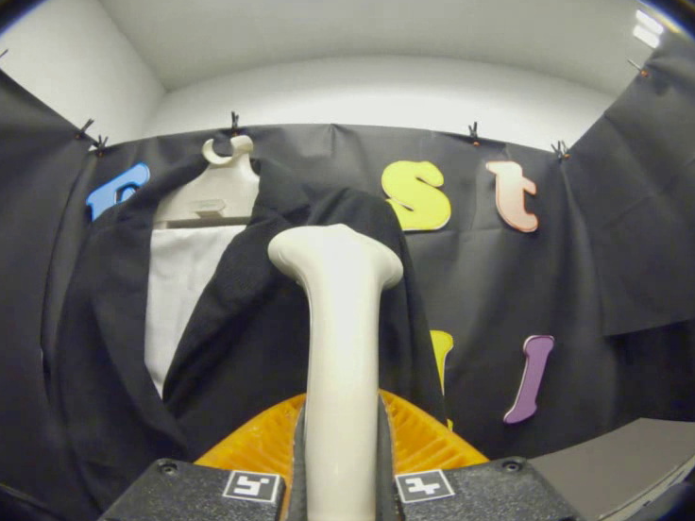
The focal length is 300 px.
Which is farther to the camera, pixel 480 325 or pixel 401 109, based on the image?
pixel 401 109

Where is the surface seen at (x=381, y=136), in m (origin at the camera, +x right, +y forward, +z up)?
(0.111, 0.910, 0.464)

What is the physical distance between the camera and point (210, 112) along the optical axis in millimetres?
1292

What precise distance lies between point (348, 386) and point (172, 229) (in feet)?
0.876

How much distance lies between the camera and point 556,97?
3.442ft

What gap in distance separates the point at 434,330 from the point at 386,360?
0.480 metres

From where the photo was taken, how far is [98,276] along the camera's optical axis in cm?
22.8

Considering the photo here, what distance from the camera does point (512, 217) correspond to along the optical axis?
2.631ft

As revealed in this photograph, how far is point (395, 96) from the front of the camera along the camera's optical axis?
1.122 meters

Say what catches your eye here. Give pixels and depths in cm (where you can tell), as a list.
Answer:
- cream plastic hanger (220, 187)
- cream plastic garment steamer wand (338, 380): 11.0 cm
- white shirt panel (177, 295): 24.6 cm
- grey desk (630, 466)
- dark suit jacket (244, 323): 23.8 cm

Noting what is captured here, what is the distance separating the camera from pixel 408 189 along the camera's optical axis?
0.825m

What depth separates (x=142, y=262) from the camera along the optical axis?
0.849 feet

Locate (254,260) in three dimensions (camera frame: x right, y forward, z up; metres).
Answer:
(-0.079, 0.251, 0.000)

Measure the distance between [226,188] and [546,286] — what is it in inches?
33.37

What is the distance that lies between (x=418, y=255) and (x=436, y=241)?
7.2 cm

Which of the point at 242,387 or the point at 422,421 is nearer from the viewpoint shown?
the point at 422,421

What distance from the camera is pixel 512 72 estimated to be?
112.6 centimetres

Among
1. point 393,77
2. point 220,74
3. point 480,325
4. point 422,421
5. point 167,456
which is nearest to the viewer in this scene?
point 422,421
